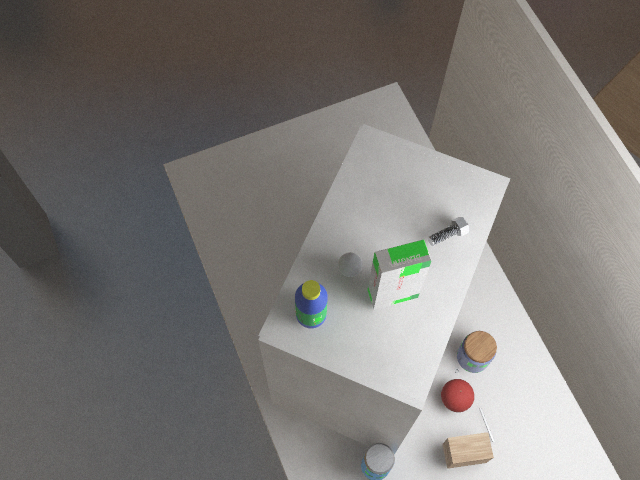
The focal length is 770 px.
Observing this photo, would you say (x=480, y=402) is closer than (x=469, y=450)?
No

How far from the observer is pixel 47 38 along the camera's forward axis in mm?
3415

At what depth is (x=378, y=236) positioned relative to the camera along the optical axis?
1.432 metres

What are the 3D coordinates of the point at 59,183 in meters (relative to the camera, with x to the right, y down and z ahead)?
(-1.054, -0.229, 3.118)

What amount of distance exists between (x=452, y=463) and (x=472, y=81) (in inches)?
40.90

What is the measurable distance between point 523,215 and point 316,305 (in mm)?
1054

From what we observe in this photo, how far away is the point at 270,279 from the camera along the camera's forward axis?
1.945 m

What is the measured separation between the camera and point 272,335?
1.352 metres

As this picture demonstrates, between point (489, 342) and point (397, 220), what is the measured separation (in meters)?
0.498

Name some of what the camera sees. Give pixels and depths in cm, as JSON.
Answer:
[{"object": "bolt", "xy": [448, 232], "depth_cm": 141.1}, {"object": "box", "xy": [398, 274], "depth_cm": 124.0}]

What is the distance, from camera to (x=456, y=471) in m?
1.757

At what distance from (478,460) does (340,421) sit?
320mm

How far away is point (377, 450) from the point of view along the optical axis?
65.18 inches

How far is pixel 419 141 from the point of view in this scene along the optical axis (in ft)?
6.940

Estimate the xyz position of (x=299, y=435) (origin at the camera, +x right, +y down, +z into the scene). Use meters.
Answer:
(-0.048, 0.453, 1.787)

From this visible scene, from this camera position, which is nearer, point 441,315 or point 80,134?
point 441,315

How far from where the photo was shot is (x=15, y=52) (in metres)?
3.382

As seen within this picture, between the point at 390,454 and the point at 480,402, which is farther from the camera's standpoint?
the point at 480,402
